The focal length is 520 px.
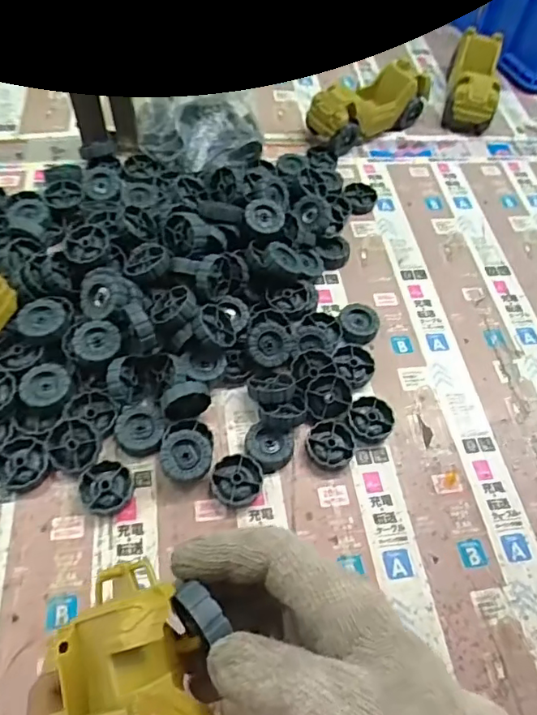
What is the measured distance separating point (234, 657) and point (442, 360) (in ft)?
1.100

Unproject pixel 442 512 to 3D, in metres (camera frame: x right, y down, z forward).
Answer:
(0.136, 0.122, 0.407)

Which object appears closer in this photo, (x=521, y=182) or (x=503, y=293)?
(x=503, y=293)

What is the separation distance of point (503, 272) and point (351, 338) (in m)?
0.198

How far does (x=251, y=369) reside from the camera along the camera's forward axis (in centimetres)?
45.3

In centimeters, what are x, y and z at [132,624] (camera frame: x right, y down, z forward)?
(-5.7, 11.2, 21.7)

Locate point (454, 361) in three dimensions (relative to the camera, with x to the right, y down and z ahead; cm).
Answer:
(17.3, 0.3, 48.2)

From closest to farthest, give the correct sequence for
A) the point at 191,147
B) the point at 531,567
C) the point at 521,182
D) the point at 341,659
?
the point at 341,659 < the point at 531,567 < the point at 191,147 < the point at 521,182

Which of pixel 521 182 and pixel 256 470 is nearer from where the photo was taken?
pixel 256 470

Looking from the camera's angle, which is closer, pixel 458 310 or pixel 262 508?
pixel 262 508

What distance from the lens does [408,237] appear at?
561 millimetres

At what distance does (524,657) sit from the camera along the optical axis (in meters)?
0.355

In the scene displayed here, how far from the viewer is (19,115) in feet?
2.038

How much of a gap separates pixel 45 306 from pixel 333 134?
14.98 inches

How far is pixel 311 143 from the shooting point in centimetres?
63.4

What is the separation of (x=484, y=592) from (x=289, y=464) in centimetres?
16.8

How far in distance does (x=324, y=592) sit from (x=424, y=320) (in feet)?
1.073

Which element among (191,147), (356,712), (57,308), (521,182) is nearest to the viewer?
(356,712)

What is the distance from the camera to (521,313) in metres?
0.518

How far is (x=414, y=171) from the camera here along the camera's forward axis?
2.052 ft

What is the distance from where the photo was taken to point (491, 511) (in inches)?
16.10

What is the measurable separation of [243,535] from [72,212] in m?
0.399

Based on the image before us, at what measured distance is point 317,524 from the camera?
1.282ft
